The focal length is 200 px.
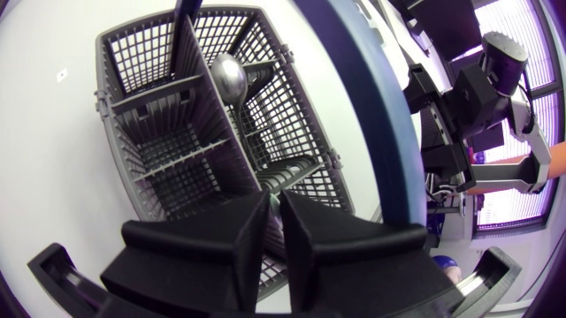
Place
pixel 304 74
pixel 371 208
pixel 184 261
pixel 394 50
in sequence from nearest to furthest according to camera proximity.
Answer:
pixel 184 261, pixel 304 74, pixel 371 208, pixel 394 50

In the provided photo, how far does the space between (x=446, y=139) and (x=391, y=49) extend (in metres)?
0.619

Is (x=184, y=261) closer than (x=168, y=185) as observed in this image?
Yes

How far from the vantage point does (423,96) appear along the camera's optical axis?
17.7 centimetres

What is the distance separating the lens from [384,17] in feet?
2.533

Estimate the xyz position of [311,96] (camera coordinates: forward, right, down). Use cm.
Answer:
(33.0, 6.3, -8.1)

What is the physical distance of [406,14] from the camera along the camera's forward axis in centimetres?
95.0

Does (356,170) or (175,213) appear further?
(356,170)

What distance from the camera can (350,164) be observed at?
351mm

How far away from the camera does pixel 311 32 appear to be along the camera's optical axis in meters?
0.371

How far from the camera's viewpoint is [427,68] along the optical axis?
37.21 inches

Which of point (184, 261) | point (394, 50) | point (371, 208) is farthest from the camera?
point (394, 50)

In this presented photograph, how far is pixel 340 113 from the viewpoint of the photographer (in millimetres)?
361

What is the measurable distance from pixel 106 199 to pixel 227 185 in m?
0.145

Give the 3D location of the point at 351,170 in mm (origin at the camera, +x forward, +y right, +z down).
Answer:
(349, 142, 49)

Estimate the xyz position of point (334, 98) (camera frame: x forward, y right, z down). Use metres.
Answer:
(0.360, 0.113, -0.086)

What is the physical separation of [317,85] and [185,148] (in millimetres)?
249

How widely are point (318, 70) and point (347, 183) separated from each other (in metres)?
0.216

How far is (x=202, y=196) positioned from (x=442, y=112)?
295 millimetres

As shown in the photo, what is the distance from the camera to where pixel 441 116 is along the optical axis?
0.169 metres

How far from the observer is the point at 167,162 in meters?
0.202

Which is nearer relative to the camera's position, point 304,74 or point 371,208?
point 304,74

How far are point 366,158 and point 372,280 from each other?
38.4 centimetres
